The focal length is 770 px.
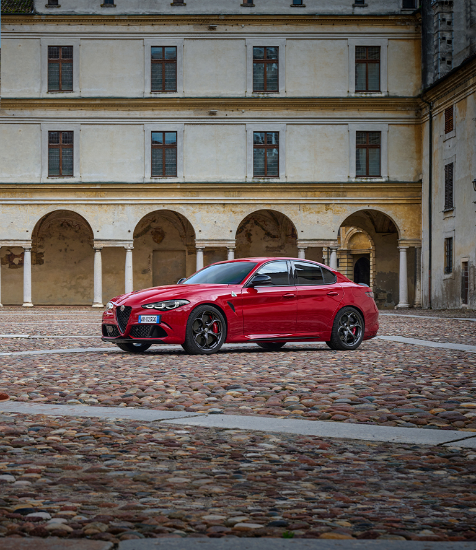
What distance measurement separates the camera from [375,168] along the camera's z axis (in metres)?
35.6

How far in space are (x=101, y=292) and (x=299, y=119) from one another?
12.8m

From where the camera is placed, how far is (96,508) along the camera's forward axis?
3.48 m

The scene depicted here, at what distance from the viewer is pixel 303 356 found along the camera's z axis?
1154 centimetres

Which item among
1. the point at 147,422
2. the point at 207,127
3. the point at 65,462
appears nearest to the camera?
the point at 65,462

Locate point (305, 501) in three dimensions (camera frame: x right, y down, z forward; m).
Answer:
(0.31, 1.06, 3.61)

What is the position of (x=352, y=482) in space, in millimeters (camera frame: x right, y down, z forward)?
(589, 1063, 3969)

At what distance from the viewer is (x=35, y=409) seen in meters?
6.39

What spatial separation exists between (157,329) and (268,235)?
30.4m

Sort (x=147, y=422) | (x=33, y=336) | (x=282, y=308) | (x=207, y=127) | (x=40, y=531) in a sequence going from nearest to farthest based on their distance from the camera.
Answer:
(x=40, y=531) < (x=147, y=422) < (x=282, y=308) < (x=33, y=336) < (x=207, y=127)

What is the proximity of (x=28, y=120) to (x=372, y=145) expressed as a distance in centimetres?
1579

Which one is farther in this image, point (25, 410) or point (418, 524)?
point (25, 410)

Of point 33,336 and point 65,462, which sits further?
point 33,336

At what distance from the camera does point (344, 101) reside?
35406 millimetres

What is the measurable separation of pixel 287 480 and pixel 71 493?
1.09 m

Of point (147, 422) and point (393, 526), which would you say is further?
point (147, 422)

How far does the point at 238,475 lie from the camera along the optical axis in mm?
4105

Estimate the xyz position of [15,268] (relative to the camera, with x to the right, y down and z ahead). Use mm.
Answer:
(-11403, -333, 39625)

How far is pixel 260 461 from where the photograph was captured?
14.6 feet

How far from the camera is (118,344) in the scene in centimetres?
1260

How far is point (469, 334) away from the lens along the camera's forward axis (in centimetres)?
1619

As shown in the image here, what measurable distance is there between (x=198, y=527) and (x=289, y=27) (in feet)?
114

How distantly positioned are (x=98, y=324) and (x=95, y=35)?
1891cm
